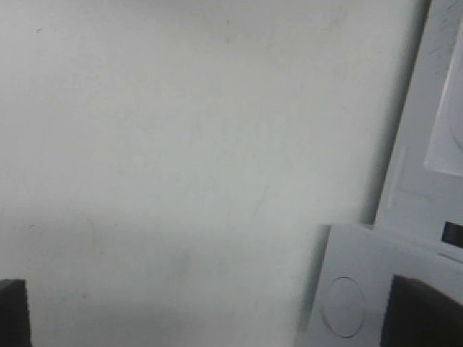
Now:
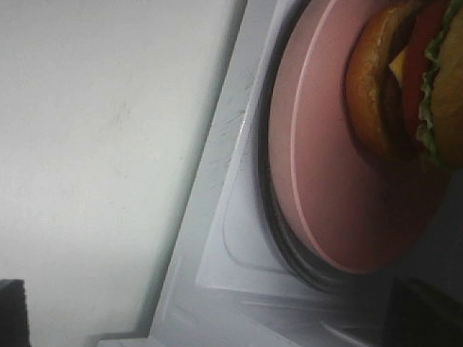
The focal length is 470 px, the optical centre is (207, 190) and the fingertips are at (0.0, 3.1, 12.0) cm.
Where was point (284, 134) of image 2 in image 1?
out of view
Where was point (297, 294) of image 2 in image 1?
out of view
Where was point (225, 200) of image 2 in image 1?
[450, 86]
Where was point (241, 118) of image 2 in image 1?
out of view
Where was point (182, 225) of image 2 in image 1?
[401, 121]
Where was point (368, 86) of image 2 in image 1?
out of view
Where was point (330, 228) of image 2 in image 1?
out of view
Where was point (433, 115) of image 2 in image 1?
out of view
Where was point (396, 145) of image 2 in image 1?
out of view
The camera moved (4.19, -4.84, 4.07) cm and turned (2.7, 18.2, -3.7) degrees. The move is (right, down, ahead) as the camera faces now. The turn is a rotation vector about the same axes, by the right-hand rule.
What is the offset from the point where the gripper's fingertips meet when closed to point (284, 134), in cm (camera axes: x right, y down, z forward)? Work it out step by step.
Same point in image 1: out of view, so can't triangulate
Depth by eye ≈ 25.4 cm
Right of the camera = (x - centre x) · depth / focal length = (284 - 207) · 25.4 / 470 = 4.2 cm
Down from the camera = (y - centre y) · depth / focal length = (134 - 190) · 25.4 / 470 = -3.0 cm
Offset = (right, down, depth) - fingertips = (4.2, -3.0, 25.4) - (0.0, 3.1, 12.0) = (4.2, -6.1, 13.4) cm
Between the fingers? no
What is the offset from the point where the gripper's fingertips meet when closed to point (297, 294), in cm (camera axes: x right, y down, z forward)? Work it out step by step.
Same point in image 1: out of view, so can't triangulate
Depth by eye ≈ 33.6 cm
Right of the camera = (x - centre x) · depth / focal length = (297 - 207) · 33.6 / 470 = 6.4 cm
Down from the camera = (y - centre y) · depth / focal length = (294 - 190) · 33.6 / 470 = 7.4 cm
Offset = (right, down, depth) - fingertips = (6.4, 7.4, 33.6) - (0.0, 3.1, 12.0) = (6.4, 4.3, 21.6) cm
Between the fingers? no
